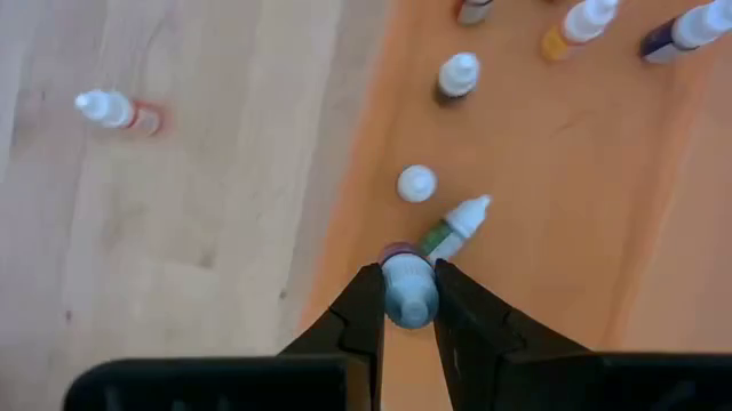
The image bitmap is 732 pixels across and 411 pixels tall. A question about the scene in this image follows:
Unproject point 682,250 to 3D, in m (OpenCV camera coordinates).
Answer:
(0.178, 0.023, 0.208)

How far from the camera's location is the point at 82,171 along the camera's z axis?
0.745 feet

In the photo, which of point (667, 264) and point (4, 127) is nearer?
point (667, 264)

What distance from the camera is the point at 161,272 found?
227mm

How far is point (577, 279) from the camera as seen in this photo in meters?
0.213

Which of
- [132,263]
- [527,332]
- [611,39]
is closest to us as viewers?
[527,332]

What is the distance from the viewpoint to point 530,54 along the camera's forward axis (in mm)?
209

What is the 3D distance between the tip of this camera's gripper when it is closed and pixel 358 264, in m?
0.112

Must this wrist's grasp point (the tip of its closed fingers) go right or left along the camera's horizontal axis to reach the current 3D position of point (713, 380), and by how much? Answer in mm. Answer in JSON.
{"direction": "right", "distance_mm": 23}

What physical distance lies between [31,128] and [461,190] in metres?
0.267

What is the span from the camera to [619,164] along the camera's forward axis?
8.21 inches

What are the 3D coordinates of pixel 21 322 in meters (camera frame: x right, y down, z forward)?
(-0.221, 0.072, 0.233)

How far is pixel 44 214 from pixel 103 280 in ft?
0.184

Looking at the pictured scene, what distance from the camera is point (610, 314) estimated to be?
212mm

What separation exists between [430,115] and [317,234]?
0.096 m

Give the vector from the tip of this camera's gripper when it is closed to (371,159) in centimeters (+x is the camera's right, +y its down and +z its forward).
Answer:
(-0.9, -4.9, 10.7)

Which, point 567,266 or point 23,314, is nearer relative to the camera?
point 567,266

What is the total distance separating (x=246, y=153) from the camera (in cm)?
22.1

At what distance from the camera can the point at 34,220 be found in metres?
0.230

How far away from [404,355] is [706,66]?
0.235 m

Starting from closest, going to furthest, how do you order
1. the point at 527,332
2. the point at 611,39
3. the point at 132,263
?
the point at 527,332 → the point at 611,39 → the point at 132,263

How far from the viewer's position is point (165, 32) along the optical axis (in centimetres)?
22.0

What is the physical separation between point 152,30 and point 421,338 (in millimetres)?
245

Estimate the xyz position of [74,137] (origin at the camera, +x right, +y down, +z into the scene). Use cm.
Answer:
(-18.2, -4.5, 22.7)

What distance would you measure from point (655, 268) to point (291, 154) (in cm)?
22.0

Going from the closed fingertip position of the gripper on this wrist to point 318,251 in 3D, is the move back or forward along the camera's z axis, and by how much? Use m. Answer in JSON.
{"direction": "forward", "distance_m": 0.111}
